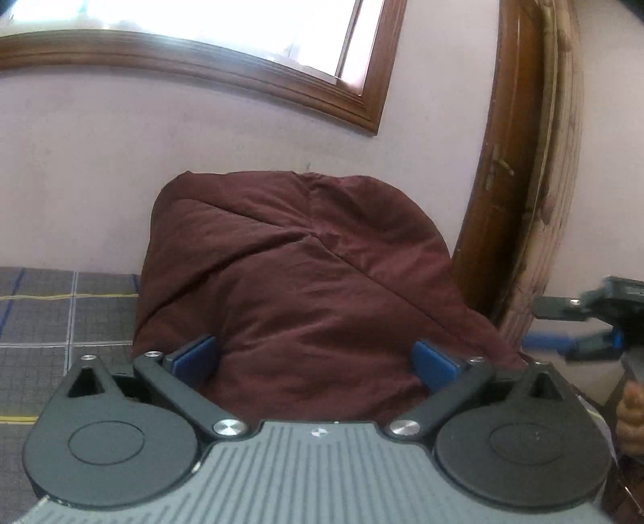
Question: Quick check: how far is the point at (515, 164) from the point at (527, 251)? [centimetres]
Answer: Somewhere around 35.6 centimetres.

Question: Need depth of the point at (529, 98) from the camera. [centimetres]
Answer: About 88.6 centimetres.

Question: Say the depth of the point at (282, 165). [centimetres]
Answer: It's roughly 49.1 centimetres from the lens.

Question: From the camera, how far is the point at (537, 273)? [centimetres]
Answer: 104.1 centimetres from the camera.

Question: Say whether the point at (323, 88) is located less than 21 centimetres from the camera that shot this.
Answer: no

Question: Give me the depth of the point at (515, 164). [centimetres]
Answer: 95.2 centimetres.

